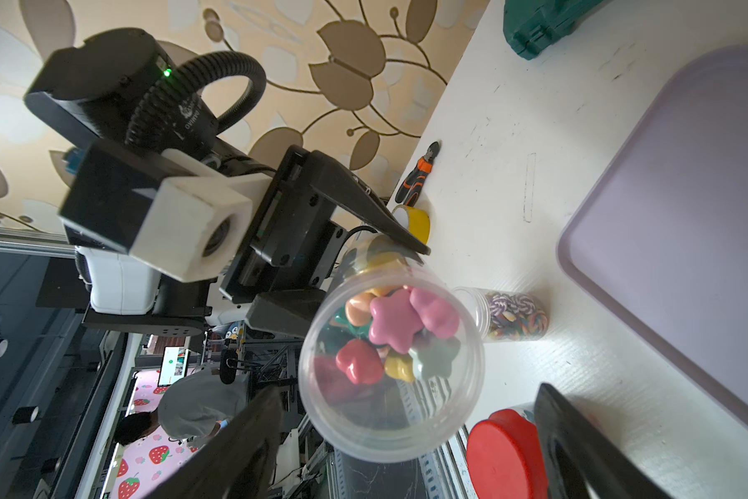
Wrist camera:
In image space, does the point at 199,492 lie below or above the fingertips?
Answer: The point at 199,492 appears below the fingertips in the camera image.
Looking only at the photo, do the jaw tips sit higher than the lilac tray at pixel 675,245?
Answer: No.
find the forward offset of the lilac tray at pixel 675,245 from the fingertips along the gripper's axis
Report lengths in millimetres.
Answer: It's 155 mm.
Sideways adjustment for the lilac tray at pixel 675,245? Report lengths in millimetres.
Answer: Estimate: 236 mm to the right.
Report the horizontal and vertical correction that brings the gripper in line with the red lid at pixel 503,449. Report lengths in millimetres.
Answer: Needs 78 mm to the right and 142 mm down to point at the red lid at pixel 503,449.
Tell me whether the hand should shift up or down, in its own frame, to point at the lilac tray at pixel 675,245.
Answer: In the gripper frame, the vertical direction toward the lilac tray at pixel 675,245 is down.
